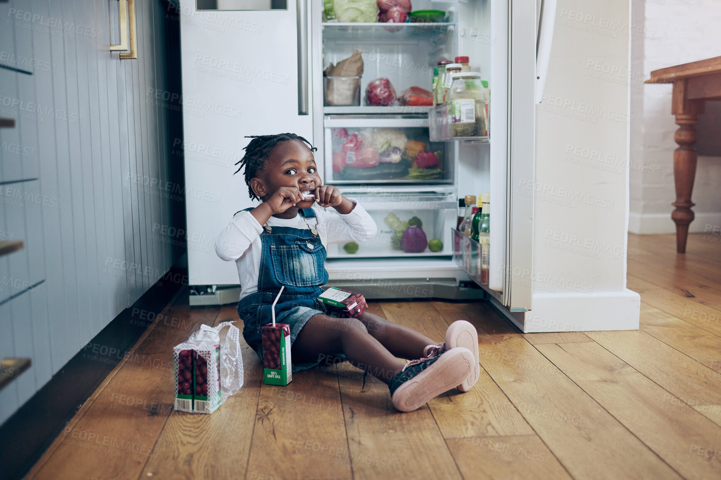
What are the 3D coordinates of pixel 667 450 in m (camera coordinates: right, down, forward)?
(0.56, 0.39, 1.12)

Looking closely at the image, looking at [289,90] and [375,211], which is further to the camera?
[375,211]

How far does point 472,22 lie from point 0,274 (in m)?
1.87

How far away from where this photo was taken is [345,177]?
2602 mm

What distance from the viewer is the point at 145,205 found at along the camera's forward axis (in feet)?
6.31

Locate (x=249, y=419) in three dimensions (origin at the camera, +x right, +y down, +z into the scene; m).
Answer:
(-0.23, 0.38, 1.27)

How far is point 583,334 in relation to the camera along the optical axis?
6.15 feet

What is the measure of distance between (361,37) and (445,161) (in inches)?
25.9

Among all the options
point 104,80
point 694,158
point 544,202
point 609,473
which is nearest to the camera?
point 609,473

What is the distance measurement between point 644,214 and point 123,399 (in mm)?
3409

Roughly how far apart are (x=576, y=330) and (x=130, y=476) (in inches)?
54.4

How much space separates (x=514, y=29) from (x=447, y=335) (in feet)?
2.92

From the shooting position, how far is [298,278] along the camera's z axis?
5.26ft

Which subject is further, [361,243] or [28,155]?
[361,243]

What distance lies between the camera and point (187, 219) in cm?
218

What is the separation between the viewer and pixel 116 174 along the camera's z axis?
5.29 feet

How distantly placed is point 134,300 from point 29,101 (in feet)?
2.57

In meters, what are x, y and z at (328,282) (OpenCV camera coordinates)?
(-0.13, 0.17, 2.37)

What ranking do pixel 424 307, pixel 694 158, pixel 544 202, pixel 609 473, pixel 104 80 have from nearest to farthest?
pixel 609 473
pixel 104 80
pixel 544 202
pixel 424 307
pixel 694 158

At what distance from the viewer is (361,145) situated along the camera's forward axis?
257 centimetres

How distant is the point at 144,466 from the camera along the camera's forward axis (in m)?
1.08

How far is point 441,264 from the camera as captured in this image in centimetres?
238

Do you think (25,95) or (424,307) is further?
(424,307)
